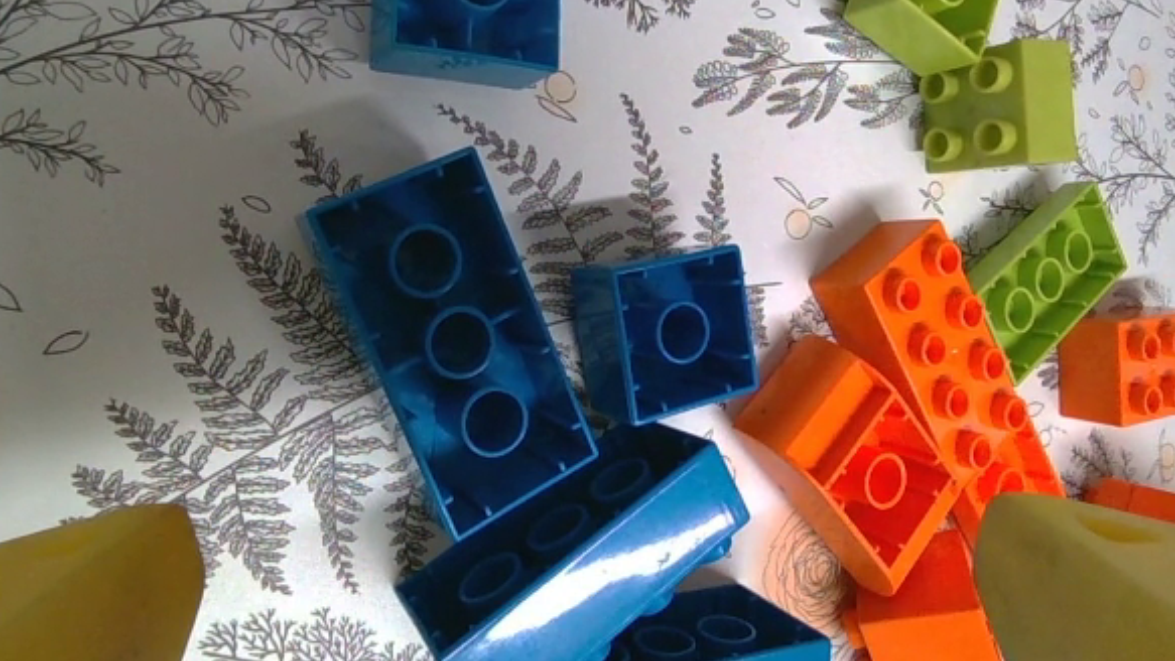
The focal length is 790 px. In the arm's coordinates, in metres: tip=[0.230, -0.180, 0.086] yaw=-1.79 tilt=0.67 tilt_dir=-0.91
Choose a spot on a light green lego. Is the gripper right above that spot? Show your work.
Light green lego: at (1042, 277)
Where the gripper would land: (446, 449)
Error right in the image: about 0.187 m
Error up in the image: about 0.030 m
Image right, in the arm's axes = (cos(yaw), sin(yaw)) = (cos(-1.79), sin(-1.79)) = (-0.217, -0.976)
Image up, in the arm's axes = (-sin(yaw), cos(yaw)) = (0.976, -0.217)
Move = error right * image right + error up * image up = 0.187 * (-0.217, -0.976) + 0.030 * (0.976, -0.217) = (-0.011, -0.189) m
New position = tip + move = (0.230, -0.180) + (-0.011, -0.189) = (0.219, -0.369) m
Length of the move = sqrt((-0.011)^2 + (-0.189)^2) = 0.189 m
Lined up (within 0.02 m)? 0.189 >= 0.02, so no
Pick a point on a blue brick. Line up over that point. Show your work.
Blue brick: at (662, 325)
Where the gripper would land: (446, 449)
Error right in the image: about 0.049 m
Error up in the image: about 0.021 m
Image right, in the arm's axes = (cos(yaw), sin(yaw)) = (cos(-1.79), sin(-1.79)) = (-0.217, -0.976)
Image up, in the arm's axes = (-sin(yaw), cos(yaw)) = (0.976, -0.217)
Move = error right * image right + error up * image up = 0.049 * (-0.217, -0.976) + 0.021 * (0.976, -0.217) = (0.010, -0.052) m
New position = tip + move = (0.230, -0.180) + (0.010, -0.052) = (0.240, -0.232) m
Length of the move = sqrt(0.010^2 + (-0.052)^2) = 0.053 m
Lined up before moving (within 0.02 m)? 0.053 >= 0.02, so no
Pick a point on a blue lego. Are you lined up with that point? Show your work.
Blue lego: at (523, 607)
Where the gripper would land: (446, 449)
Error right in the image: about 0.009 m
Error up in the image: about -0.026 m
Image right, in the arm's axes = (cos(yaw), sin(yaw)) = (cos(-1.79), sin(-1.79)) = (-0.217, -0.976)
Image up, in the arm's axes = (-sin(yaw), cos(yaw)) = (0.976, -0.217)
Move = error right * image right + error up * image up = 0.009 * (-0.217, -0.976) + (-0.026) * (0.976, -0.217) = (-0.027, -0.003) m
New position = tip + move = (0.230, -0.180) + (-0.027, -0.003) = (0.203, -0.183) m
Length of the move = sqrt((-0.027)^2 + (-0.003)^2) = 0.027 m
Lined up (within 0.02 m)? 0.027 >= 0.02, so no
